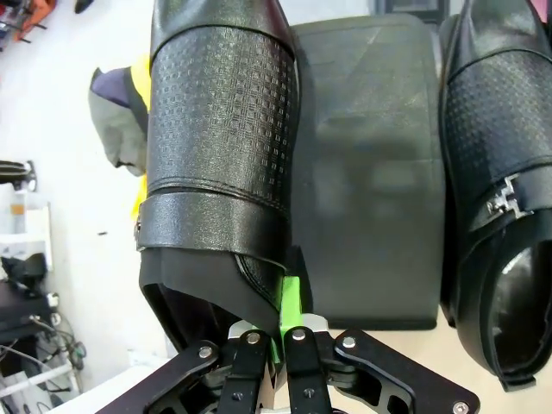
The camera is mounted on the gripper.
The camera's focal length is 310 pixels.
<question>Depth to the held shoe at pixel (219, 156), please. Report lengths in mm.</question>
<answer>~108 mm.</answer>
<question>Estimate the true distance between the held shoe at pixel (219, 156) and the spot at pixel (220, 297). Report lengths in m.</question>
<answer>~0.049 m.</answer>
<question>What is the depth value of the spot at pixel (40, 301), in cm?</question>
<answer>~178.1 cm.</answer>
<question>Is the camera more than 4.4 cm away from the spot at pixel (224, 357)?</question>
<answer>Yes.</answer>
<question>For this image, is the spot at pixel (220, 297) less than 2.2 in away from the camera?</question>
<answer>No.</answer>
